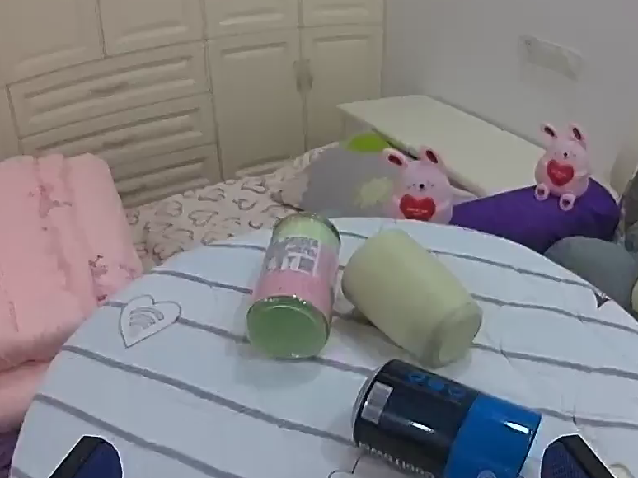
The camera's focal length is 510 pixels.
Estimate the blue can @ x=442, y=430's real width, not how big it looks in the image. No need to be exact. 6 centimetres.
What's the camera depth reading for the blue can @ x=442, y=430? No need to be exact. 28 centimetres.
